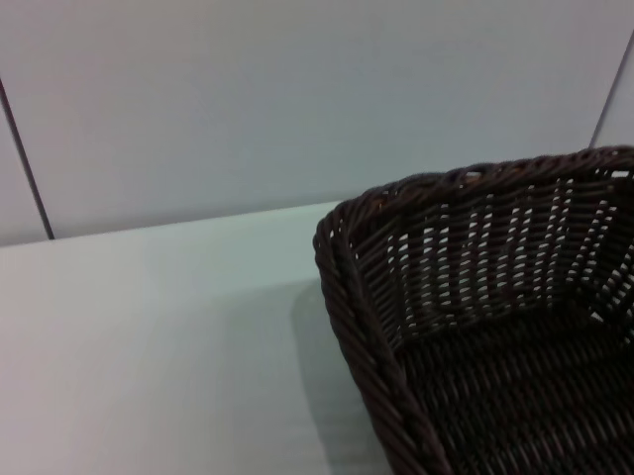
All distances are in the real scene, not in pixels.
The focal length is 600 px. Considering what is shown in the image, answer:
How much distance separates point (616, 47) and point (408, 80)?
0.161m

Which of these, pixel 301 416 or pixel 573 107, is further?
pixel 573 107

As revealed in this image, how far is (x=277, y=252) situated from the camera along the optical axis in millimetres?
429

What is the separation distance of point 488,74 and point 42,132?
30.3cm

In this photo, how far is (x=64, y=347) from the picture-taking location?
36.2 cm

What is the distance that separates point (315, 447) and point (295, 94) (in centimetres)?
22.5

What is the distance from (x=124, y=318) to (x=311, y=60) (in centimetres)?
20.3

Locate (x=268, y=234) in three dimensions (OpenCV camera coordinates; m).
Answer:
(-0.031, -0.005, 0.444)

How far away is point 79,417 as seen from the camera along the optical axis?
0.327m

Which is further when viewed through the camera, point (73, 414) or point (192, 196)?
point (192, 196)

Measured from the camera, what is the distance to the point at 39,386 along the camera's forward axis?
0.341 meters

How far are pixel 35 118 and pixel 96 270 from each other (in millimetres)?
106

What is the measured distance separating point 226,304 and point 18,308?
0.130m

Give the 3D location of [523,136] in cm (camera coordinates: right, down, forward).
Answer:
(16.9, -8.3, 48.3)

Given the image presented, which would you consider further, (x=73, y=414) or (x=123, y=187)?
(x=123, y=187)

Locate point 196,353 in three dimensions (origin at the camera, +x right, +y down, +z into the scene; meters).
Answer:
(-0.068, 0.068, 0.360)

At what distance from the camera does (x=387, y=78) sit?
41.4 centimetres

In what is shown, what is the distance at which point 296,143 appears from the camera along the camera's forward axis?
17.00 inches

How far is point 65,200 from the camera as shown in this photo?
0.418 metres

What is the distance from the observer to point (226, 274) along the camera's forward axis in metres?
0.412

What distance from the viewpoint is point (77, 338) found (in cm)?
36.7
